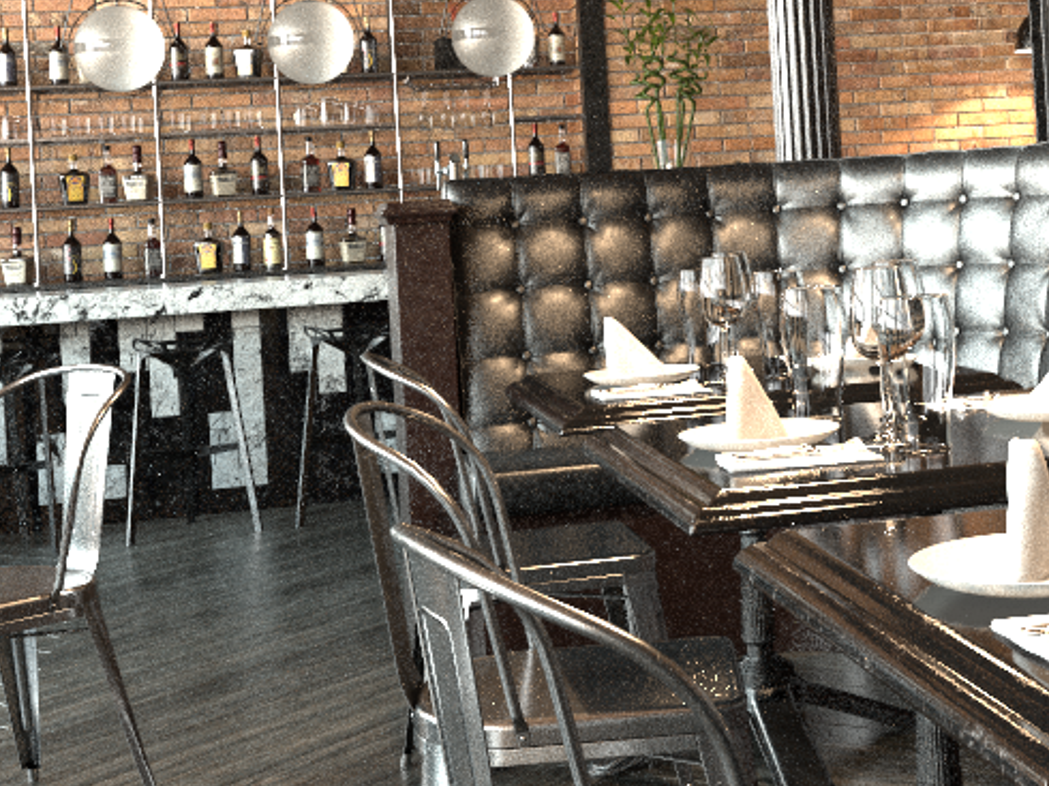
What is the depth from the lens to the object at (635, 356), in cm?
380.9
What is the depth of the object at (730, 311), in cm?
392.6
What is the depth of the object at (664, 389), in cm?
355.7
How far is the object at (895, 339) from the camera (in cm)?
293.2
